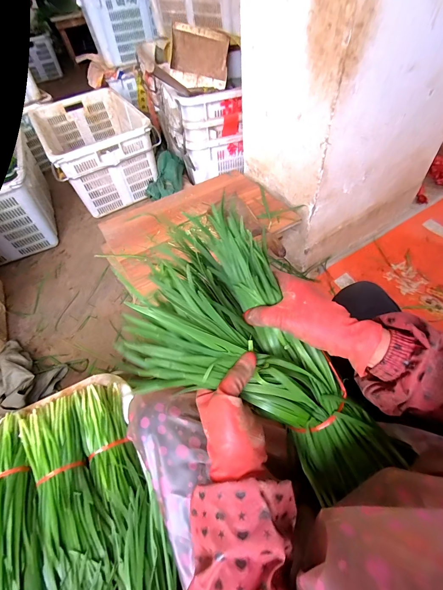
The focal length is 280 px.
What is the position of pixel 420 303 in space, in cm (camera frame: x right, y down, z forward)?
(69.3, 3.0, 98.5)

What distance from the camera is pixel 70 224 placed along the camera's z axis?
1.422 meters

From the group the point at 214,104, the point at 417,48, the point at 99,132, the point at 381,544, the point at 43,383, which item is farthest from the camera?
the point at 99,132

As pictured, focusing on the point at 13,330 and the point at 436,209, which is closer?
the point at 13,330

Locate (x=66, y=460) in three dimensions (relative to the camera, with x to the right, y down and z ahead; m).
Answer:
(-0.239, 0.257, 0.436)

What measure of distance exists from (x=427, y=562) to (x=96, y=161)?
4.688 feet

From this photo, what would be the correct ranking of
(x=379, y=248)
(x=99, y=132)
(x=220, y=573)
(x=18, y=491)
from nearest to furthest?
(x=220, y=573), (x=18, y=491), (x=379, y=248), (x=99, y=132)

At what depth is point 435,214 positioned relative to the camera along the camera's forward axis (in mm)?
1200

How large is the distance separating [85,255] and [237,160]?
78.1 cm

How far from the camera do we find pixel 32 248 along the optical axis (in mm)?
1252

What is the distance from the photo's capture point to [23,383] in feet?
2.757

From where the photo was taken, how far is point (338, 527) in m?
0.222

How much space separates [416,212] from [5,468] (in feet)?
5.149

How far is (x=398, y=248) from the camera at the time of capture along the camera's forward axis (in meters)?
1.133

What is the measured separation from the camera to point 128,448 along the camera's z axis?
0.461m

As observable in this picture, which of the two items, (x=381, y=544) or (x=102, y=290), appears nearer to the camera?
(x=381, y=544)

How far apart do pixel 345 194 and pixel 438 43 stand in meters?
0.402

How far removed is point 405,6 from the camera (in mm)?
613

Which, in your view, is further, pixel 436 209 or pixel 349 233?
pixel 436 209

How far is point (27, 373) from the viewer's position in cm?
85.5

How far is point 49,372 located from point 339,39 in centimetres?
116.9

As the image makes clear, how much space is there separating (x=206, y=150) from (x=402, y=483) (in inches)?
45.80

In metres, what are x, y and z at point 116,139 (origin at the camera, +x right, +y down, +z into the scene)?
(-0.442, -0.655, 1.190)
